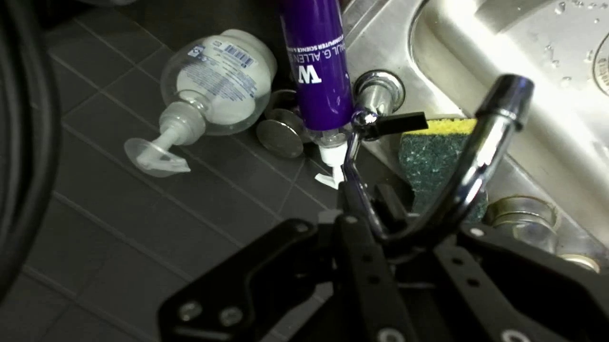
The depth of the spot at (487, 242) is 4.5 inches.
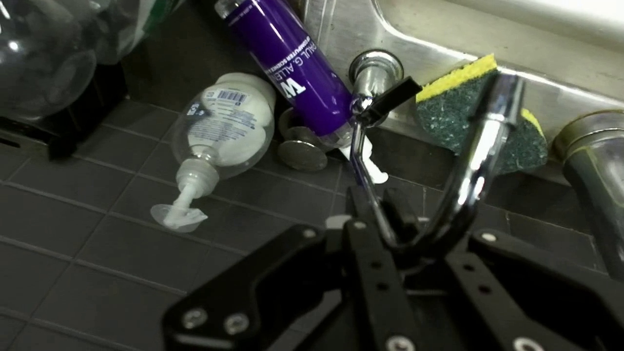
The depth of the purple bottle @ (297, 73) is 10.9 inches.
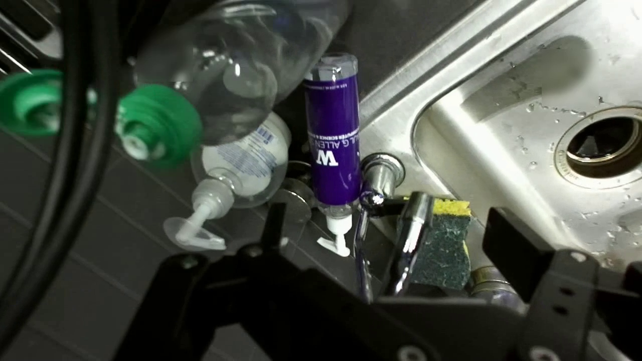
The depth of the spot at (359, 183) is 14.1 inches.
